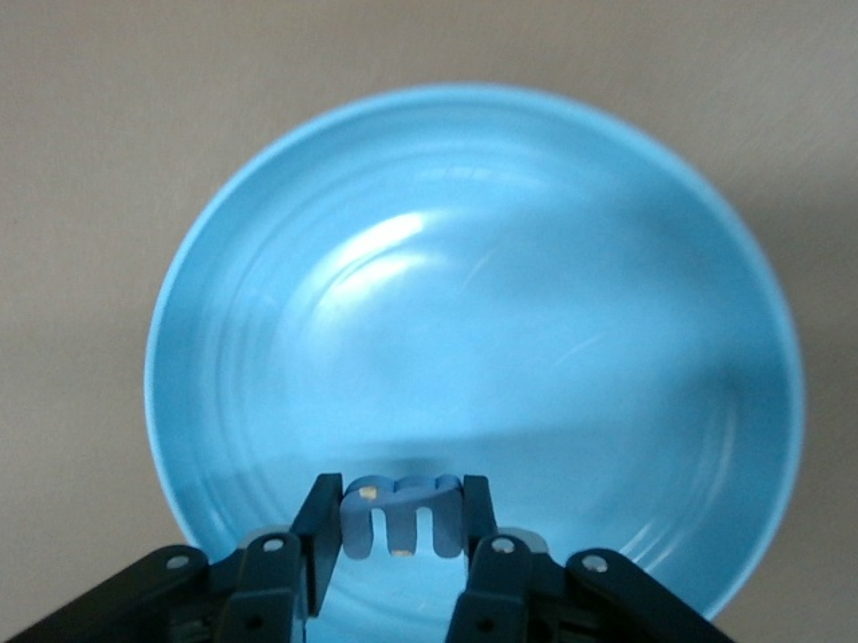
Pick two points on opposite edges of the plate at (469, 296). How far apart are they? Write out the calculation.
Real size ≈ 18.9 cm
Edges: (158, 299), (802, 376)
Size in the image = √((802 - 158)² + (376 - 299)²) = 649 px
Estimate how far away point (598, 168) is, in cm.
14.9
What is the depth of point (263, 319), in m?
0.18
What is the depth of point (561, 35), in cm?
15.8
